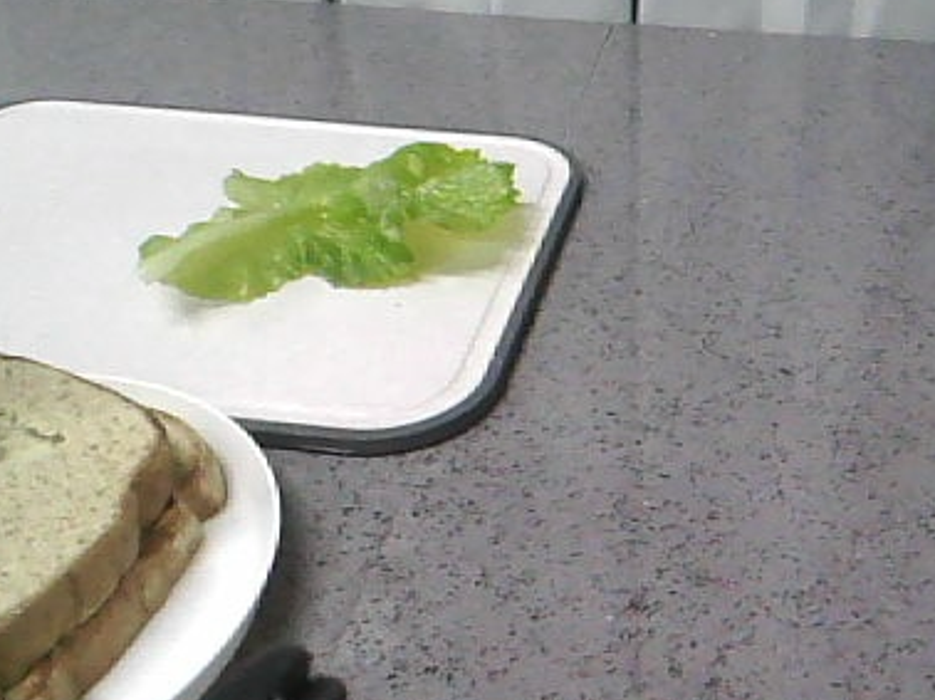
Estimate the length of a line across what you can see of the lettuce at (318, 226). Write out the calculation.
Real size: about 15.0 cm
Endpoints: (140, 254), (516, 196)
Size in the image = sqrt((516 - 140)^2 + (254 - 196)^2) = 380 px
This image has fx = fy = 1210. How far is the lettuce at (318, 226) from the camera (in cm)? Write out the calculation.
Depth = focal length * real size / size in the image = 1210 * 15.0 / 380 = 47.8 cm
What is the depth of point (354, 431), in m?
0.419
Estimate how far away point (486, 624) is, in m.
0.358
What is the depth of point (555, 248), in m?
0.532
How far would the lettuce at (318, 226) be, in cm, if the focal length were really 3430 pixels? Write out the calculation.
Depth = focal length * real size / size in the image = 3430 * 15.0 / 380 = 135.4 cm
